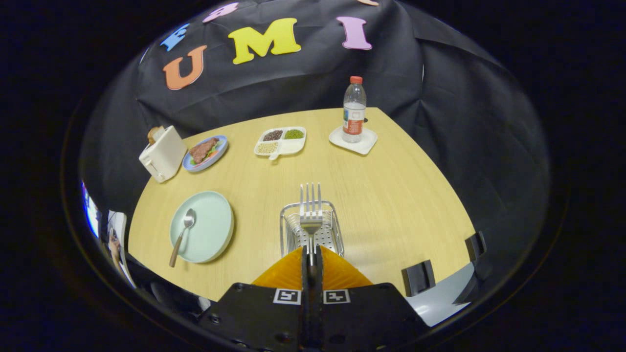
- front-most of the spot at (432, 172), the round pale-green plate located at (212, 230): round pale-green plate located at (212, 230)
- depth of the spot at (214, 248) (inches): 10
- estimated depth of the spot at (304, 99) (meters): 0.75
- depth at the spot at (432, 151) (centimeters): 76
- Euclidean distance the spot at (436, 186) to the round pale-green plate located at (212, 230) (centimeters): 56
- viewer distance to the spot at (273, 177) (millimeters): 396
